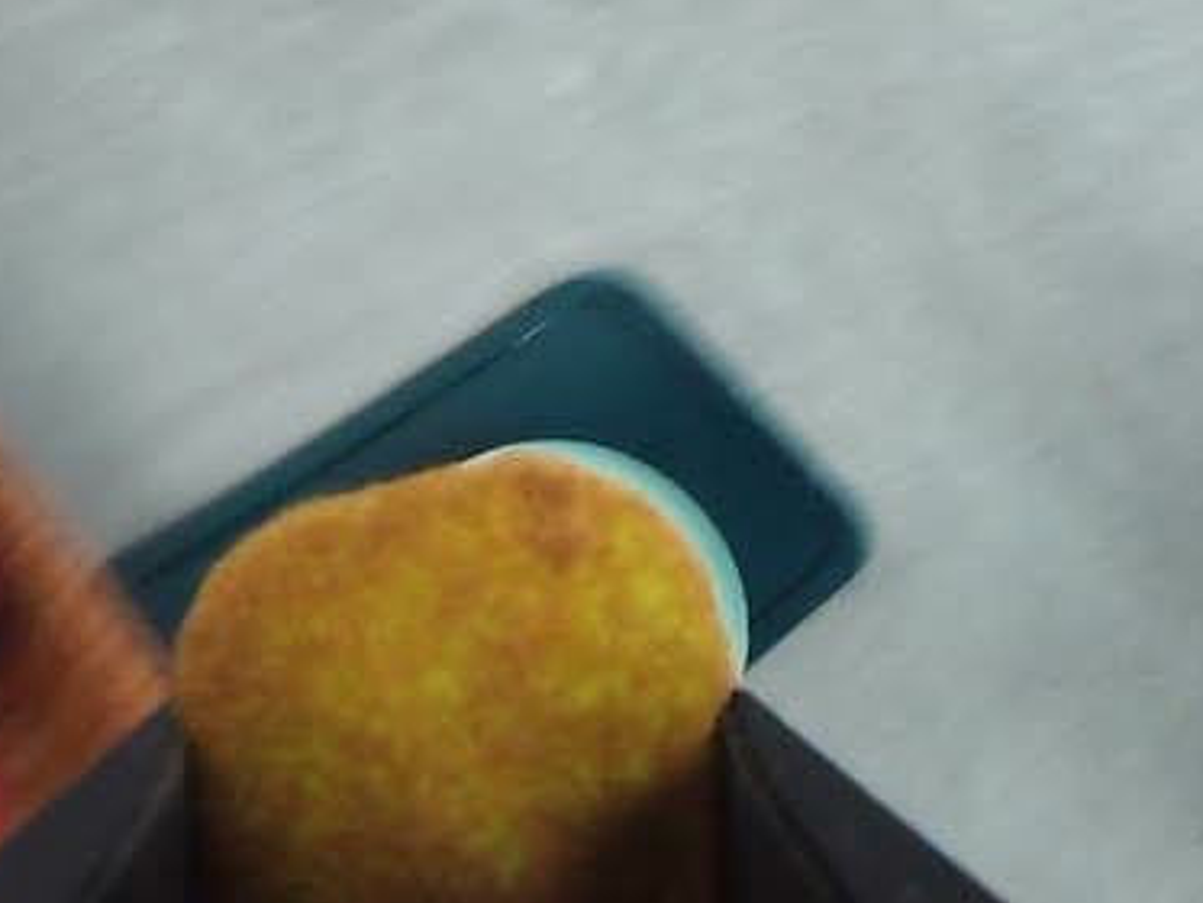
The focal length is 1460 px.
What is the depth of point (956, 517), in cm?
58.4
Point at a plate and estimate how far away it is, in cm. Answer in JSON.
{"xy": [701, 424], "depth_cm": 58.1}
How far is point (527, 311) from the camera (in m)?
0.593
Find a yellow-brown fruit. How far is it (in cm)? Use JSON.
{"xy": [459, 785], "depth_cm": 10.6}
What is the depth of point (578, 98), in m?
0.657
